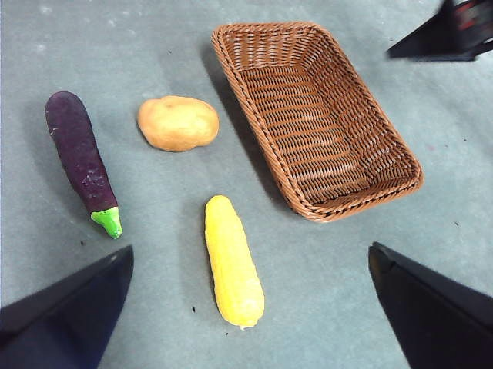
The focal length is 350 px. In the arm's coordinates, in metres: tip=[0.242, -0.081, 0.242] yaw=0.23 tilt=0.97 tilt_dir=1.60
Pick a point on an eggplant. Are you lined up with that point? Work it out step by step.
Eggplant: pixel (67, 118)
Spot straight below the gripper: (182, 350)
Error right in the image ≈ -0.145 m
Error up in the image ≈ 0.206 m
Image right, in the arm's axes = (cos(yaw), sin(yaw)) = (cos(0.23), sin(0.23)) = (0.974, 0.228)
Image up, in the arm's axes = (-sin(yaw), cos(yaw)) = (-0.228, 0.974)
Move = error right × image right + error up × image up = -0.145 × (0.974, 0.228) + 0.206 × (-0.228, 0.974) = (-0.188, 0.168) m
New position = tip + move = (0.242, -0.081) + (-0.188, 0.168) = (0.054, 0.087) m
Length of the move = √((-0.188)² + 0.168²) = 0.252 m
Lined up (within 0.02 m)? 0.252 ≥ 0.02, so no
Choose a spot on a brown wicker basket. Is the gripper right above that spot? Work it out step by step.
Brown wicker basket: pixel (340, 161)
Spot straight below the gripper: (182, 350)
Error right in the image ≈ 0.188 m
Error up in the image ≈ 0.243 m
Image right, in the arm's axes = (cos(yaw), sin(yaw)) = (cos(0.23), sin(0.23)) = (0.974, 0.228)
Image up, in the arm's axes = (-sin(yaw), cos(yaw)) = (-0.228, 0.974)
Move = error right × image right + error up × image up = 0.188 × (0.974, 0.228) + 0.243 × (-0.228, 0.974) = (0.128, 0.280) m
New position = tip + move = (0.242, -0.081) + (0.128, 0.280) = (0.370, 0.199) m
Length of the move = √(0.128² + 0.280²) = 0.308 m
Lined up (within 0.02 m)? 0.308 ≥ 0.02, so no
